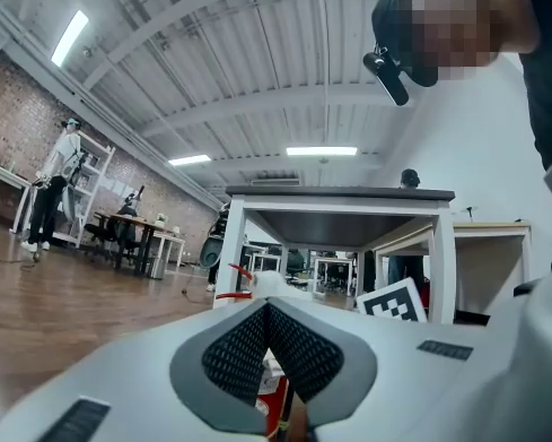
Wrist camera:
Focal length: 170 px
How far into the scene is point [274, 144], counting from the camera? 3.475m
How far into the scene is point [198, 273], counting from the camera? 3.750m
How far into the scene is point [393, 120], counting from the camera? 2.360m
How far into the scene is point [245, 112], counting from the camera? 2.349m
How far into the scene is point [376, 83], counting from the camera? 1.829m
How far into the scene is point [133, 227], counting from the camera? 2.517m
